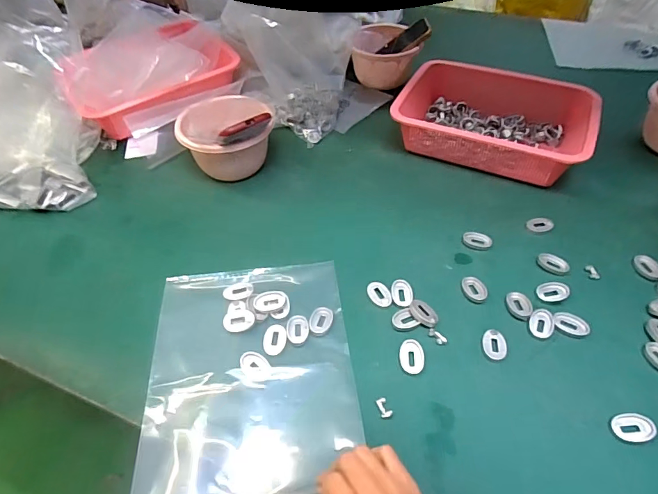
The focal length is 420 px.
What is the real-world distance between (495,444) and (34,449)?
3.763 feet

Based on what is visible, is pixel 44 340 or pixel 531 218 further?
pixel 531 218

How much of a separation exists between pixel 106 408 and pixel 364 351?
282 mm

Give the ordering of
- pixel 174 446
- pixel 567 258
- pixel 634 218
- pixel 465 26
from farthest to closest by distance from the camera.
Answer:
pixel 465 26 → pixel 634 218 → pixel 567 258 → pixel 174 446

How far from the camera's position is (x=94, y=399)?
0.458 m

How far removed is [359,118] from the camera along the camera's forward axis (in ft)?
2.682

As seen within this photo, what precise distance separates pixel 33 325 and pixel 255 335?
0.937 feet

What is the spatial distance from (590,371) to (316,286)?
32.4cm

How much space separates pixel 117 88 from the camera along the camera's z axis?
71.1 cm

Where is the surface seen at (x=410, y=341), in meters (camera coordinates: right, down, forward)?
(0.093, 0.107, 0.479)

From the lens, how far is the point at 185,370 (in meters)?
0.470

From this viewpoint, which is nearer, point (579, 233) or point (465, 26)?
point (579, 233)

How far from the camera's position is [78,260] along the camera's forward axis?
602 millimetres

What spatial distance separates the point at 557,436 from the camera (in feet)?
1.368

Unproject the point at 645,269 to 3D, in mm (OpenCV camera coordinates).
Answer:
(419, 30, 559)

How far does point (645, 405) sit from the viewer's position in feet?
1.414

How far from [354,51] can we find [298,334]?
62.1 centimetres

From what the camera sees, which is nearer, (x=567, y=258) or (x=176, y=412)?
(x=176, y=412)

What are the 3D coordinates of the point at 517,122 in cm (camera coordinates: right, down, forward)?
(34.3, -22.6, 77.0)

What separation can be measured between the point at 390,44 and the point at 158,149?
534 mm

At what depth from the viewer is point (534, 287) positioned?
537mm

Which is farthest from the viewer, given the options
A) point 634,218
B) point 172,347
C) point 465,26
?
point 465,26

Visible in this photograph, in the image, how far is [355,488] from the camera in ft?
1.035
